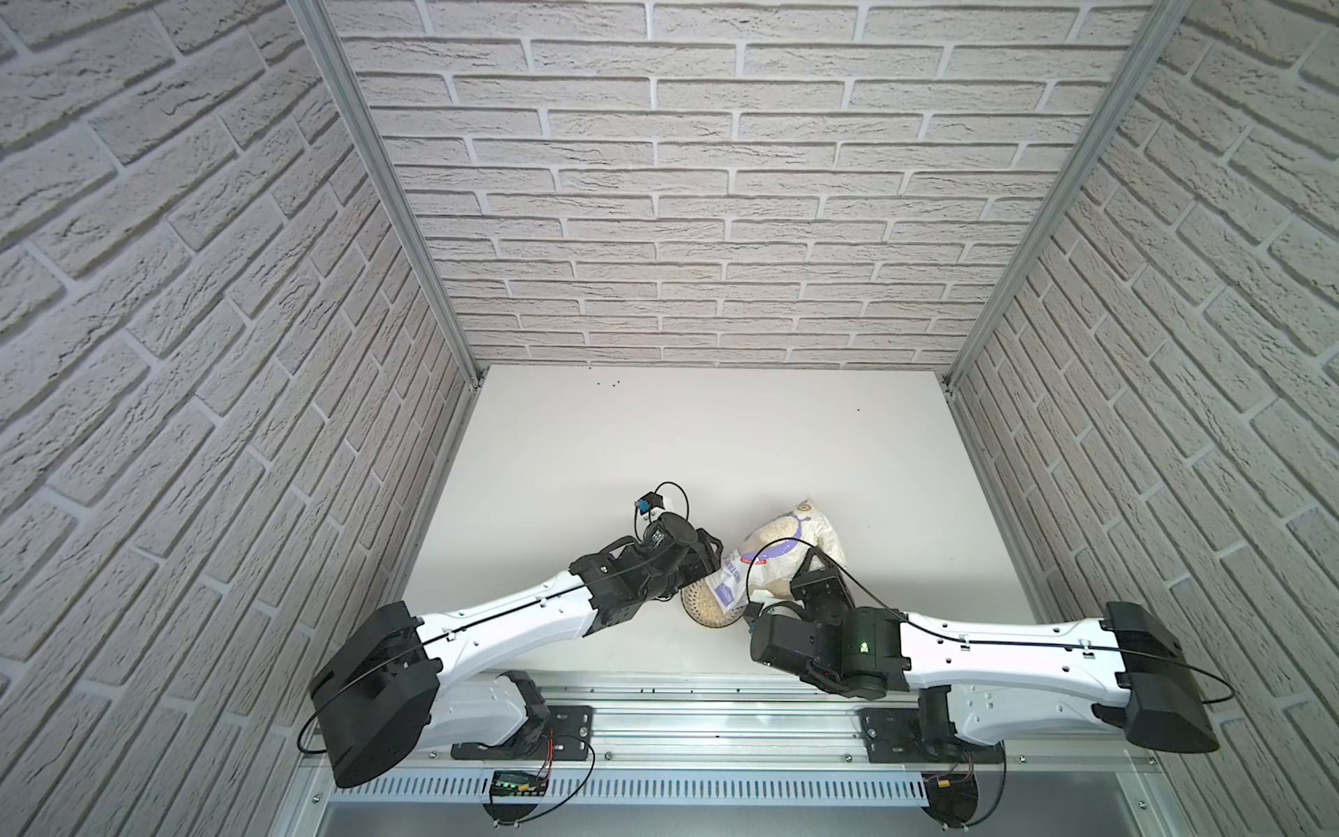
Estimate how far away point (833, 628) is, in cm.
58.3
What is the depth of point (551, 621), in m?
0.52
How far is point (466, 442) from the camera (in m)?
1.12
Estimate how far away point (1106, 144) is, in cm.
82.0
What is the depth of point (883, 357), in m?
1.23
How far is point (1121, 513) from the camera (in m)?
0.78
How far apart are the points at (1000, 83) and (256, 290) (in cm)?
109.6
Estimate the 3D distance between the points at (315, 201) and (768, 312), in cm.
82.4
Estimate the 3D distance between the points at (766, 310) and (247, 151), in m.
0.87
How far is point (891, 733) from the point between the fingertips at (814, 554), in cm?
28.5
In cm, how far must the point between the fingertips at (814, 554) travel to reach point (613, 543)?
30.9
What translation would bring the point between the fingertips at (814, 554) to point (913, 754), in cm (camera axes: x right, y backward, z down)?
13.8, 2.7, 28.3
